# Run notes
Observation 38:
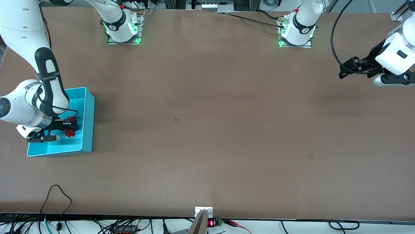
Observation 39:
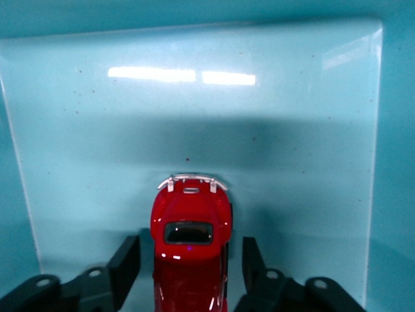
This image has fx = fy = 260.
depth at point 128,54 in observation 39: 14.3 cm
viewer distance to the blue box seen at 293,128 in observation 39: 14.9 cm
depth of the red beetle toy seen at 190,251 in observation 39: 12.4 cm
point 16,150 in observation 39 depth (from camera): 15.5 cm
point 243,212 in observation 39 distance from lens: 15.9 cm
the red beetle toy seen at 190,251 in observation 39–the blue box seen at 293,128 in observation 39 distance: 8.9 cm
